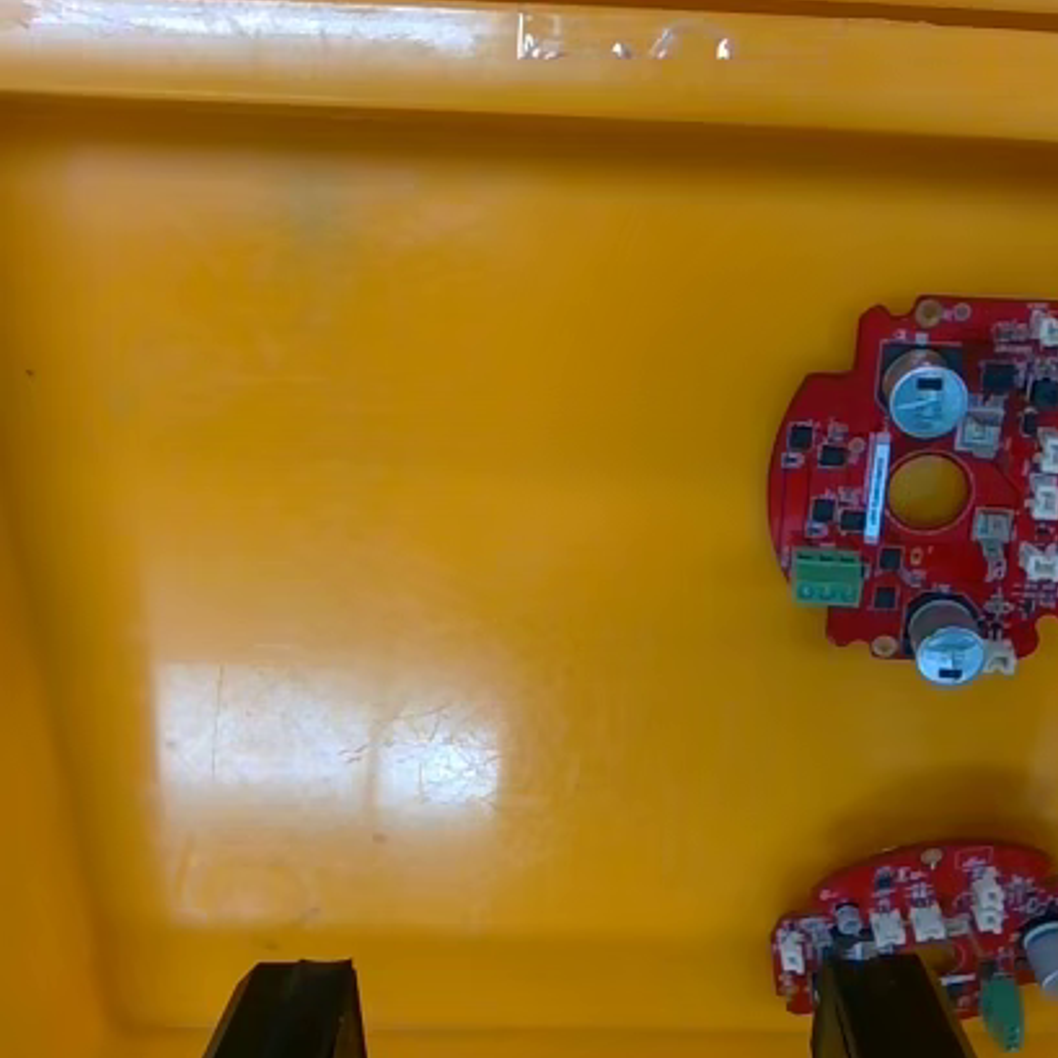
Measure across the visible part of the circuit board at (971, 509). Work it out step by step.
Real span ~ 8.7 cm
Edges: (971, 298), (971, 676)
Apparent span = 676 - 298 = 378 px
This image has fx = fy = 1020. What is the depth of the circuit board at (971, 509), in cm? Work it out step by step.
Distance = focal length * real span / apparent span = 1020 * 8.7 / 378 = 23.5 cm
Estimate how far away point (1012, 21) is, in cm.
14.8
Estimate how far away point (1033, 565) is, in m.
0.239
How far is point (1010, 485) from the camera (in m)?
0.234
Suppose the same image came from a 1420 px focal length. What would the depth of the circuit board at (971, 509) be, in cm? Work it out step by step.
Distance = focal length * real span / apparent span = 1420 * 8.7 / 378 = 32.7 cm
